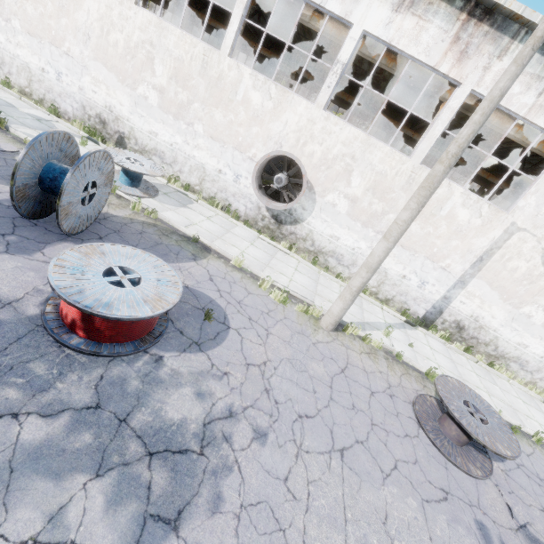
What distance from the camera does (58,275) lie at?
4440mm

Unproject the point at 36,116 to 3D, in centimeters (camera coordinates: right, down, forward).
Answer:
(-961, -635, 1167)

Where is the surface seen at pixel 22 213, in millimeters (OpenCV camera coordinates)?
(-5213, -1221, 6005)

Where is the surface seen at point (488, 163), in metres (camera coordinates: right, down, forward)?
(19.15, -9.63, 24.74)

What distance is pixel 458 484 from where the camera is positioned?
5887 millimetres

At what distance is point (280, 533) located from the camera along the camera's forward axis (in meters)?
3.78

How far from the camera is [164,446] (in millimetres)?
4001

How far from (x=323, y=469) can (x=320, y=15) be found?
15723mm

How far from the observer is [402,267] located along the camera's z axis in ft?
38.7

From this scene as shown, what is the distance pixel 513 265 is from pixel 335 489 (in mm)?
10940

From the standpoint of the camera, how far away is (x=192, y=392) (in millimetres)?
4856

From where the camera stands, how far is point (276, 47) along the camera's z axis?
25424 millimetres

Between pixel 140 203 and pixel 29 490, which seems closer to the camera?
pixel 29 490

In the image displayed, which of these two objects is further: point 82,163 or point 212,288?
point 212,288

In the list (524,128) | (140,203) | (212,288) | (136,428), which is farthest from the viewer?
(524,128)

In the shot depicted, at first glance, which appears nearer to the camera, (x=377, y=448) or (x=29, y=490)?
(x=29, y=490)

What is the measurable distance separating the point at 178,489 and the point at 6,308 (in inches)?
151

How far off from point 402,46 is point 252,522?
42.2 feet

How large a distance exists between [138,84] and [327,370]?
13.1 meters

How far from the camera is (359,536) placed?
4.20m

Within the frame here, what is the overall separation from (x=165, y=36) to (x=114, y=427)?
1324 centimetres

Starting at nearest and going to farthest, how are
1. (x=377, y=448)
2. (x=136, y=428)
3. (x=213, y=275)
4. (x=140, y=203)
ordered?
(x=136, y=428) < (x=377, y=448) < (x=213, y=275) < (x=140, y=203)

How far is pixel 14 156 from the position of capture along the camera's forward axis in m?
8.44
